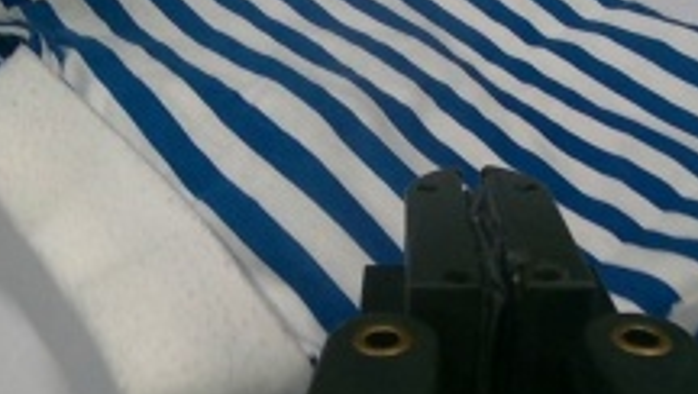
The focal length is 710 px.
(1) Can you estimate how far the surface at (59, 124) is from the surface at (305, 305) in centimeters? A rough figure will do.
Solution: 8
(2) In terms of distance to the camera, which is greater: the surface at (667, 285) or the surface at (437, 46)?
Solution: surface at (437, 46)
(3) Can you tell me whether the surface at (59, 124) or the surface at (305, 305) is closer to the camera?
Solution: surface at (305, 305)
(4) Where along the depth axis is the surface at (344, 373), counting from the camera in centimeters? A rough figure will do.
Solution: 7
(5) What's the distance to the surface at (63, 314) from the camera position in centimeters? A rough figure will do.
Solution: 18
